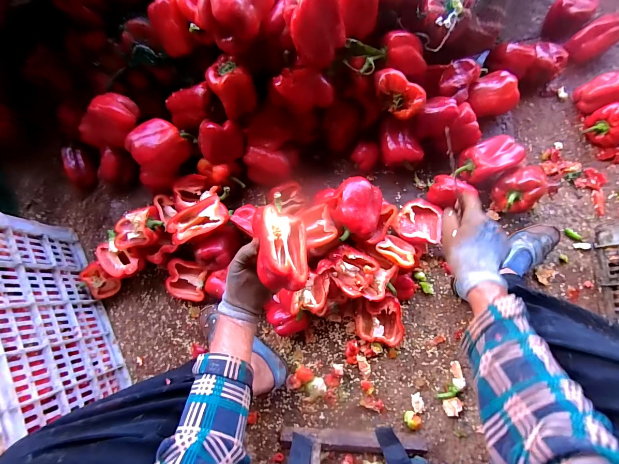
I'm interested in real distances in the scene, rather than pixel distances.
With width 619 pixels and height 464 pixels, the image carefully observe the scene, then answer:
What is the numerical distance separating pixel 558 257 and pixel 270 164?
26.44 inches

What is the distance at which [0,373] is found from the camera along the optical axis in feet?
1.411

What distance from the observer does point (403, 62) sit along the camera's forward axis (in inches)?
22.91

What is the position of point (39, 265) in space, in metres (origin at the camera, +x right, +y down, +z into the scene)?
(-0.539, 0.066, 0.590)

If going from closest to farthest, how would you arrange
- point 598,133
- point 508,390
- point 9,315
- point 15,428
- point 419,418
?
point 508,390 < point 15,428 < point 9,315 < point 419,418 < point 598,133

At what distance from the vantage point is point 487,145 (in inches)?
26.05

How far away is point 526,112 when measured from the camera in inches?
29.34

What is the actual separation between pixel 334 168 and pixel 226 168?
0.817 feet

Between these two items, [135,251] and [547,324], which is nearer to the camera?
[547,324]

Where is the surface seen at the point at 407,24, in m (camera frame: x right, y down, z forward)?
(0.186, -0.393, 0.574)

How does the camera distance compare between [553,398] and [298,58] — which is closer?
[553,398]

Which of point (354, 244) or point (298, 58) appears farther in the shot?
point (354, 244)

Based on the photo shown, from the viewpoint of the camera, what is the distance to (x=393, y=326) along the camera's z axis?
65.5 centimetres

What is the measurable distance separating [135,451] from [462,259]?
0.481 m

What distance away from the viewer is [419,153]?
0.640 metres

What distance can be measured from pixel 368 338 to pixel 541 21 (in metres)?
0.921

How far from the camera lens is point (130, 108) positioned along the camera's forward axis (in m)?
0.642

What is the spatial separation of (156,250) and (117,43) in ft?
1.491

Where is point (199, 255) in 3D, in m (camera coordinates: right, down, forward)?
(-0.232, 0.049, 0.627)

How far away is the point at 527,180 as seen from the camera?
60.6cm

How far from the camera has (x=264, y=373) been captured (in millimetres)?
579

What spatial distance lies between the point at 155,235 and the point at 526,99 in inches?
36.86

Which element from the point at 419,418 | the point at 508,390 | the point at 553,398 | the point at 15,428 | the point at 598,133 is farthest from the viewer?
the point at 598,133
